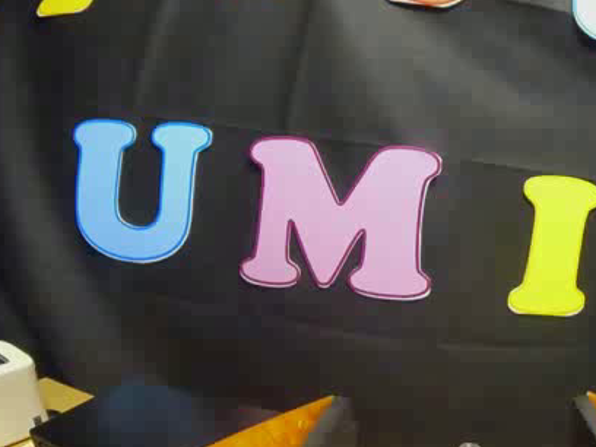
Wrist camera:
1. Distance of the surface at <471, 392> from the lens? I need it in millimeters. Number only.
816
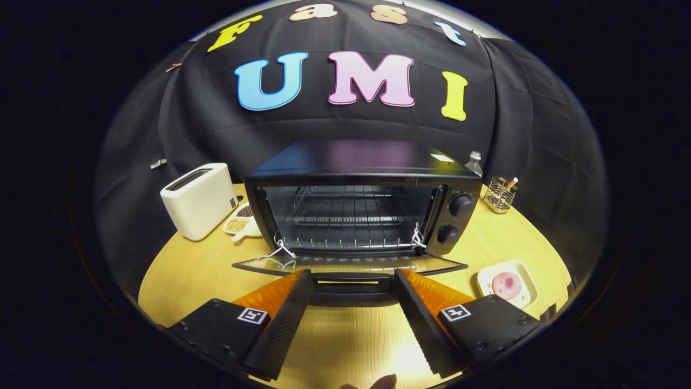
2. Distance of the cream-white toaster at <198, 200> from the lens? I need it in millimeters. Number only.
307
